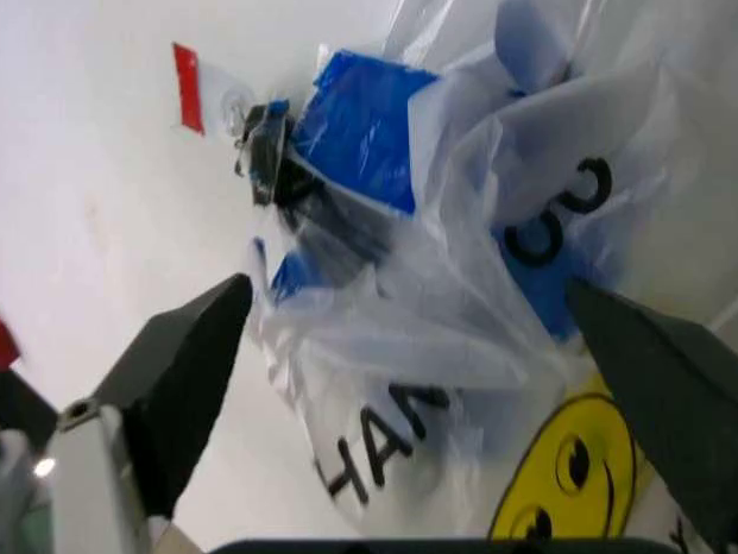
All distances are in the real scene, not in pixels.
[request] what is distance between the spot at pixel (163, 176) and the spot at pixel (314, 27)
[reply] 22.9 centimeters
[request] How far are the spot at pixel (328, 46) and the spot at pixel (145, 117) from each other?
[reply] 22.6 centimeters
[request] Between the spot at pixel (50, 52) and the spot at pixel (566, 266), what's the distance?
[reply] 52.3 centimeters
[request] What depth would a depth sensor at the camera report for the spot at pixel (314, 27)?
[reply] 26.2 centimeters
[request] Need depth of the spot at pixel (64, 216) from the camera.
[reply] 54.0 centimeters
[request] Ranking the spot at pixel (566, 266) and the spot at pixel (145, 117) by distance from the camera, which comes out farther?
[reply] The spot at pixel (145, 117)
[request] I want to know how far the spot at pixel (328, 46) is from the camera.
[reply] 26.1 centimeters
